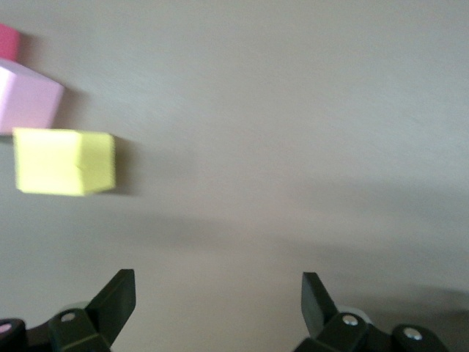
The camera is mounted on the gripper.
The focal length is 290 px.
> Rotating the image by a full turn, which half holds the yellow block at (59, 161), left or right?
left
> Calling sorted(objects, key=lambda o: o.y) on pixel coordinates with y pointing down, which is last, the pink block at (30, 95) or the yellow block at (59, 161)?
the yellow block
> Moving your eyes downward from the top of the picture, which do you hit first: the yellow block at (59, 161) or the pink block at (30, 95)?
the pink block
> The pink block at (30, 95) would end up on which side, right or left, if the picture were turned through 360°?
left
